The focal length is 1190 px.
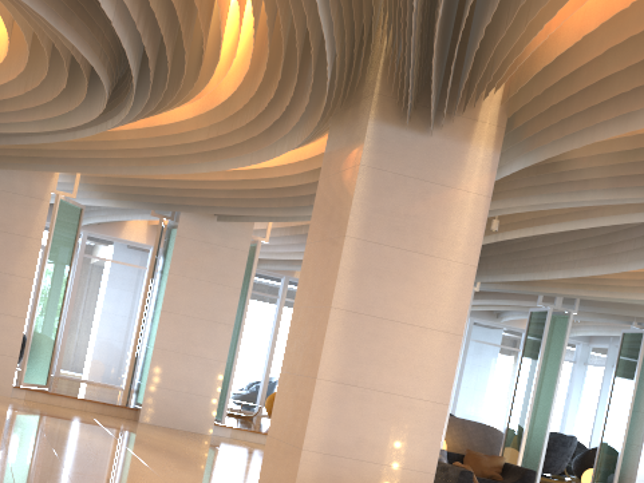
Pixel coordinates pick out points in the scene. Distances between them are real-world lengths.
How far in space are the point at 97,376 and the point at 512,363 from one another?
33.5 feet

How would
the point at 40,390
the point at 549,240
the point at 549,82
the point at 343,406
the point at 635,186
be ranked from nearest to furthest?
the point at 549,82
the point at 343,406
the point at 635,186
the point at 549,240
the point at 40,390

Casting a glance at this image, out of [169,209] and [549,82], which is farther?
[169,209]

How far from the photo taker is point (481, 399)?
95.7 ft

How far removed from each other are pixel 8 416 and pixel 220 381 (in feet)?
17.0

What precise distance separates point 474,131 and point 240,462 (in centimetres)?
641

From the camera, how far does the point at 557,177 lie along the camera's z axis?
12.2 m

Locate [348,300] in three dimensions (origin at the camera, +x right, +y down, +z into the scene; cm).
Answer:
(23, 51, 1026)

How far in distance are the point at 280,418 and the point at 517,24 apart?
4.25 metres

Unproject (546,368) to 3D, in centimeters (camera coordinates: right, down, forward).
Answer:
(417, 237, 2211)

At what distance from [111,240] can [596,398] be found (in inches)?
482

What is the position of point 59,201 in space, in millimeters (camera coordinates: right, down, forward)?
(-4275, -649, 19383)

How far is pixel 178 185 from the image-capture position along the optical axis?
18.6 meters

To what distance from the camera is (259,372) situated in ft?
90.7

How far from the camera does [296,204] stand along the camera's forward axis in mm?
16816

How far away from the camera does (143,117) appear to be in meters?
13.6

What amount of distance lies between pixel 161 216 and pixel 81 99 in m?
7.51

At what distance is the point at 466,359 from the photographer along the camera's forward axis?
29127 millimetres

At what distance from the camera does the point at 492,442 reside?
23.6m

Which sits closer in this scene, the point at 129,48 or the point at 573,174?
the point at 129,48

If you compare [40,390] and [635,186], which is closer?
[635,186]

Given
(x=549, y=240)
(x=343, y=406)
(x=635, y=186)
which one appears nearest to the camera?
(x=343, y=406)

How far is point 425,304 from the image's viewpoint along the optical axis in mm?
10455
